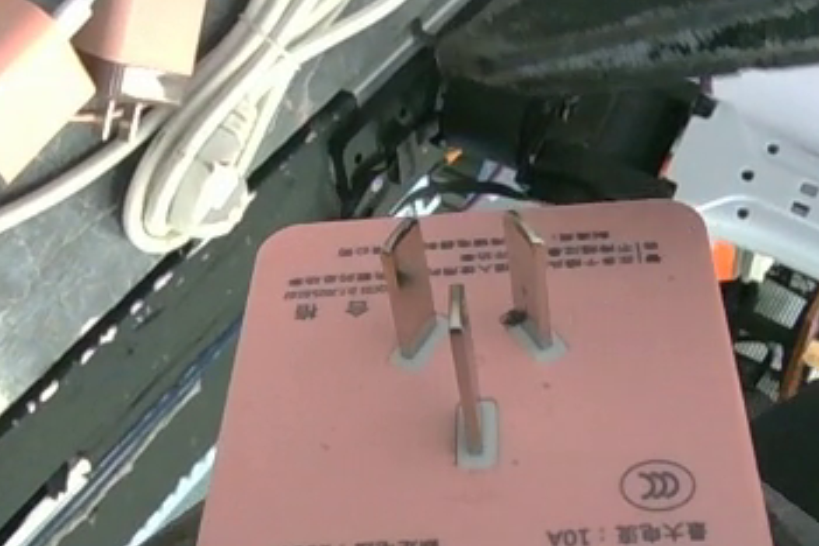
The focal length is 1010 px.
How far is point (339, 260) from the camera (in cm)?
13.1
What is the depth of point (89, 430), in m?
0.434
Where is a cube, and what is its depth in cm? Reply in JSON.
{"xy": [481, 481], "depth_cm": 10.9}
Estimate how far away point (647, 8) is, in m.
0.114
